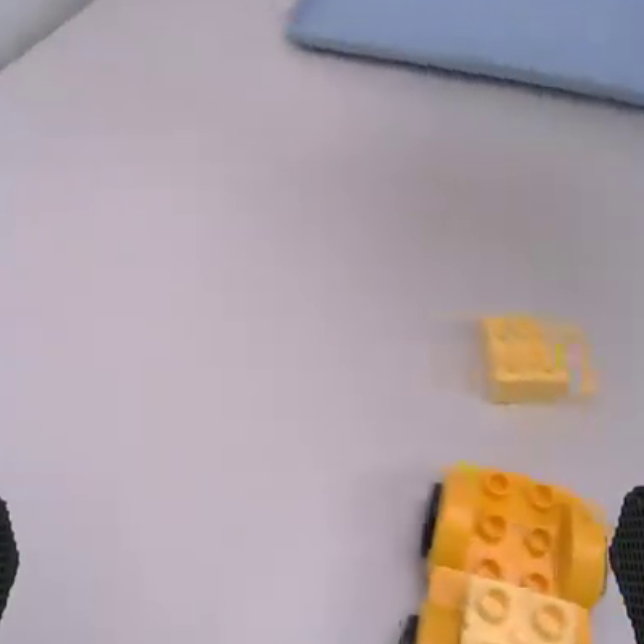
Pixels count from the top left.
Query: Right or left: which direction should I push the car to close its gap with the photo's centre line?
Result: left
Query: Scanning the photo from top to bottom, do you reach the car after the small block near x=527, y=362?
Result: yes
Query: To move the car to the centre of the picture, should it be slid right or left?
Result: left
